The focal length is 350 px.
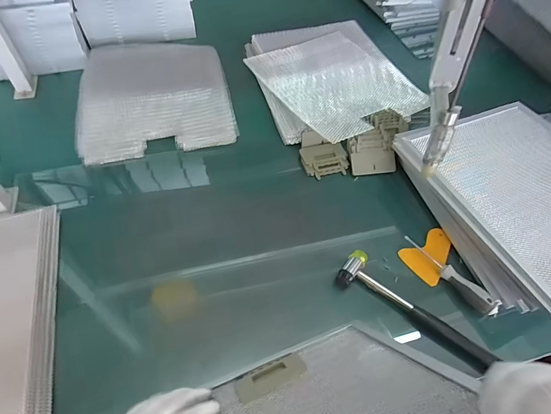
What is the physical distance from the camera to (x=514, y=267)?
18.68 inches

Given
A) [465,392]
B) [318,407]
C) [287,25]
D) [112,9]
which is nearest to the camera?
[465,392]

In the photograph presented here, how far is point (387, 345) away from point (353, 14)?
38.28 inches

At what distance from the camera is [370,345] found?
16.24 inches

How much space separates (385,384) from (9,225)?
23.01 inches

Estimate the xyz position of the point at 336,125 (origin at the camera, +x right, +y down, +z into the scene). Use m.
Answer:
(0.114, -0.152, 0.655)

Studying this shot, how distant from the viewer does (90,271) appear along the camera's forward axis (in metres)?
0.91

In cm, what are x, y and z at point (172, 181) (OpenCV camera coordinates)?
(-36.3, -9.0, 123.4)

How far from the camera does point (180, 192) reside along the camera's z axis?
3.245 feet

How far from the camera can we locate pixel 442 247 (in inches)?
22.81

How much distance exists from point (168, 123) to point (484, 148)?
1.918ft

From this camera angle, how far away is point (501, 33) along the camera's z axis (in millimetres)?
927

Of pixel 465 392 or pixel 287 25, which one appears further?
pixel 287 25

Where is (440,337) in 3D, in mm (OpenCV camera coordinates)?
(228, 179, 484)

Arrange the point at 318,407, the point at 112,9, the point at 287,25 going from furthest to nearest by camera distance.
the point at 287,25 > the point at 112,9 > the point at 318,407

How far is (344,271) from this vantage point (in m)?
0.52

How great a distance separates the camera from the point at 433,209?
604 mm

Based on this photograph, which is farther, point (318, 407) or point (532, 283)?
point (532, 283)

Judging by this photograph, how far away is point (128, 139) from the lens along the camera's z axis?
65.1cm

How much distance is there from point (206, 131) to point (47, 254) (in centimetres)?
33.2

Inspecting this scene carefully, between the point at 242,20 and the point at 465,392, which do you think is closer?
the point at 465,392

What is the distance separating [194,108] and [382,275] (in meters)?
0.47

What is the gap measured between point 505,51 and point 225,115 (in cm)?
76.9
